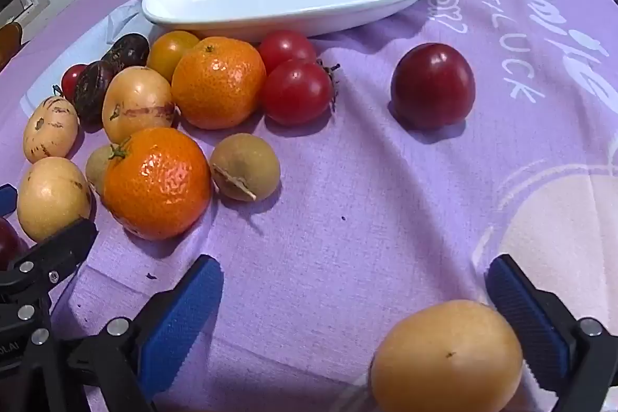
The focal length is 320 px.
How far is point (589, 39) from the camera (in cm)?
23.3
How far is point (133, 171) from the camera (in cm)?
9.6
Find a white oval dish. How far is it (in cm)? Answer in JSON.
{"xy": [281, 25], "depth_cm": 16.2}
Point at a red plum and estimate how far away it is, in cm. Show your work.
Position in the image: (432, 85)
Opposite edges: (433, 42), (433, 131)
Size in pixels = 131 - 42 = 89 px
Physical size ≈ 4.1 cm
Depth = focal length × physical size / size in pixels = 320 × 4.1 / 89 = 14.7 cm
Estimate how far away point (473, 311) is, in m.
0.085
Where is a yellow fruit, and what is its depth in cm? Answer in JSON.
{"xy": [446, 370], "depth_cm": 6.9}
